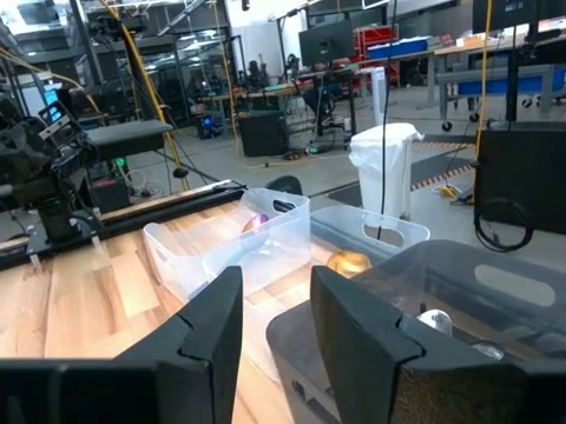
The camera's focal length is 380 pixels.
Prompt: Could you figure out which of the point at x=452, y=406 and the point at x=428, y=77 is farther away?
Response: The point at x=428, y=77.

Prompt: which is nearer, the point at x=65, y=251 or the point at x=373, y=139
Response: The point at x=65, y=251.

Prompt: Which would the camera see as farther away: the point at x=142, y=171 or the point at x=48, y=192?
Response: The point at x=142, y=171.

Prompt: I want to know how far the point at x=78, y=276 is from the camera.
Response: 22.2 inches.

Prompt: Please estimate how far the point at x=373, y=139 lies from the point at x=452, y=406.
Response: 92.0 inches.

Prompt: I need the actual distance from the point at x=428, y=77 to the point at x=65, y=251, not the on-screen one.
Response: 222.9 inches.

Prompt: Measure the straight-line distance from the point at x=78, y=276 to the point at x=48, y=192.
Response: 6.3 inches.

